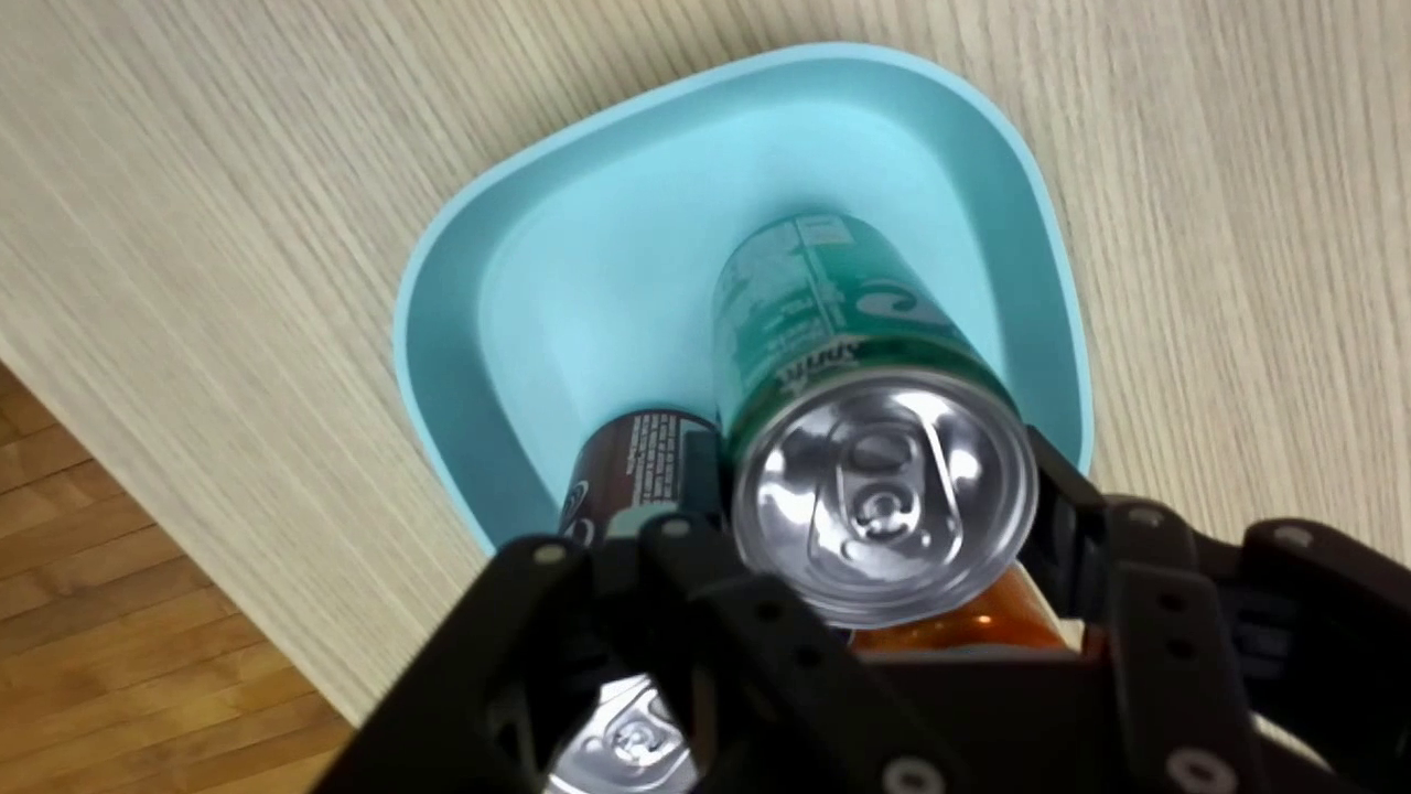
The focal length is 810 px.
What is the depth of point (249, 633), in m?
1.190
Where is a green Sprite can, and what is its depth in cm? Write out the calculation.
Position in the image: (879, 455)
Edge pixels: (724, 434), (1012, 401)
Size in pixels = sqrt((1012 - 724)^2 + (434 - 401)^2) = 290 px
True size ≈ 5.1 cm
Depth = focal length * true size / size in pixels = 810 * 5.1 / 290 = 14.2 cm
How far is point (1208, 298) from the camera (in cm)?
24.9
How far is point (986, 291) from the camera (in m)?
0.241
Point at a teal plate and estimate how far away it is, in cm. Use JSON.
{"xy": [551, 334], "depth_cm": 24.4}
